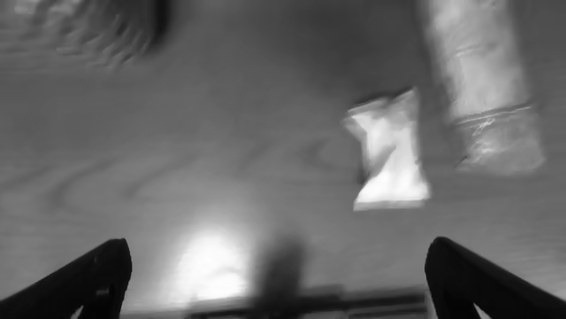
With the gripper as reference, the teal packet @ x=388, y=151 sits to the right.
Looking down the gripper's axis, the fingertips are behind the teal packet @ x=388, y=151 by 22 cm.
